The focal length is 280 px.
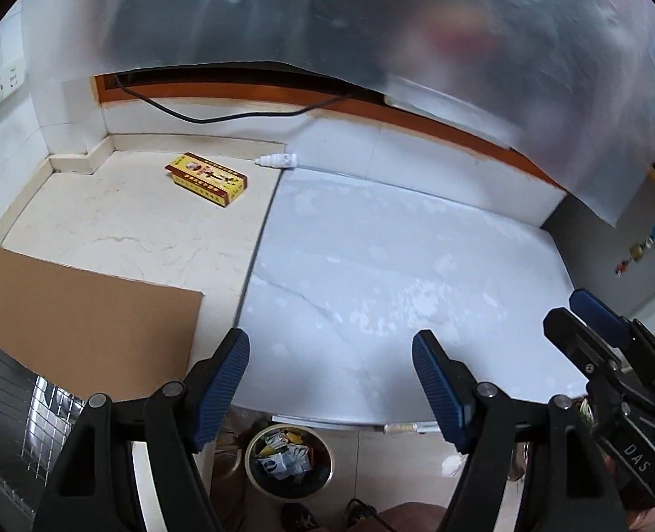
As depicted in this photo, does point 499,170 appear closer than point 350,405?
No

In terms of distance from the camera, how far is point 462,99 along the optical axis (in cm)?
33.1

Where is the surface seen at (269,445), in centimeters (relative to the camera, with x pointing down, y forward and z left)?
(58.2, 76.7, 18.9)

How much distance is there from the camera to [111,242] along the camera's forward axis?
34.8 centimetres

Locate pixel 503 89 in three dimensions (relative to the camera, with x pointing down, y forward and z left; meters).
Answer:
(-0.266, 0.302, -0.266)

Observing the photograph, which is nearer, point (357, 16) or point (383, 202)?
point (357, 16)

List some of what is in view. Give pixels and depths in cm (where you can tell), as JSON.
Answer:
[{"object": "brown cardboard sheet", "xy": [82, 321]}, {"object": "white board", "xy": [399, 288], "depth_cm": 38.8}, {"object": "round trash bin", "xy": [289, 459], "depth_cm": 75.0}, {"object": "small white bottle", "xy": [278, 161], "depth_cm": 48.6}, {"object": "black cable", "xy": [203, 121]}, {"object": "metal rack", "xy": [9, 426]}]

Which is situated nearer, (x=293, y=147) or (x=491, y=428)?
(x=491, y=428)

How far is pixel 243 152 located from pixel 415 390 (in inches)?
19.33

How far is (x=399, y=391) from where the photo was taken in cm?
30.1

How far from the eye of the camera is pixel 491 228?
0.512 metres

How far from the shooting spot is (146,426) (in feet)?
0.183

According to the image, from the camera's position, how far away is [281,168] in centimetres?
50.3

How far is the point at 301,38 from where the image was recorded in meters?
0.287

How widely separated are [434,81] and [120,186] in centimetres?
57.6

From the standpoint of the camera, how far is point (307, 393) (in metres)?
0.286

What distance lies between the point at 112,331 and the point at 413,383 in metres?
0.380

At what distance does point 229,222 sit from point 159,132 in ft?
0.945
